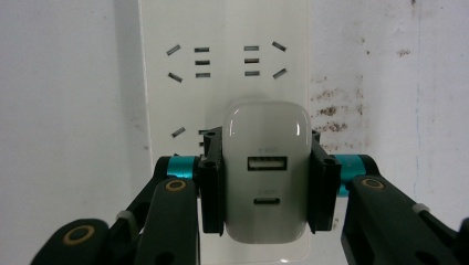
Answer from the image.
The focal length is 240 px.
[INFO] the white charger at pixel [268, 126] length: 5.2 centimetres
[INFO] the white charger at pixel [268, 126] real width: 2.9 centimetres
